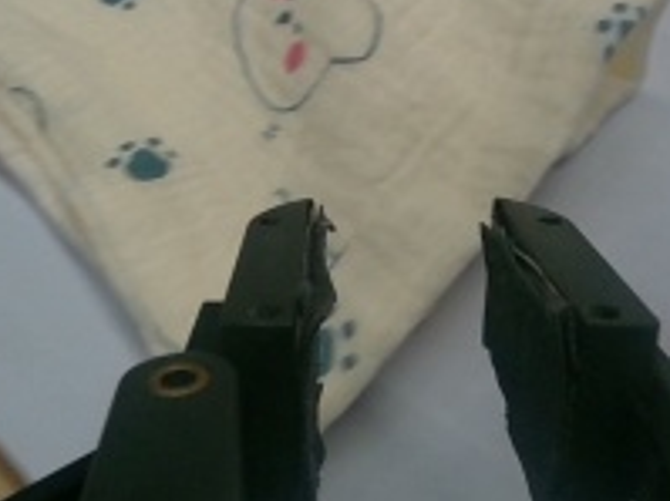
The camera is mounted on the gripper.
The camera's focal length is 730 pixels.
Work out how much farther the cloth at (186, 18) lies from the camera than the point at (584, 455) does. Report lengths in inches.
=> Roughly 5.9 inches.
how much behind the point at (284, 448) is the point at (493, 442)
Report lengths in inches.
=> Roughly 2.9 inches.
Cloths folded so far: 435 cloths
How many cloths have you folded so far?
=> 435 cloths.
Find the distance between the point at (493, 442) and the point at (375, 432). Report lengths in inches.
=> Roughly 0.9 inches.
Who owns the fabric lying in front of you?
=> I can't tell that from the photo.
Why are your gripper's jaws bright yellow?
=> They aren't yellow; they're black.
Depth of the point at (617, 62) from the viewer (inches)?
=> Roughly 6.9 inches.
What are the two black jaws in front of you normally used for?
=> Gripping and holding objects.
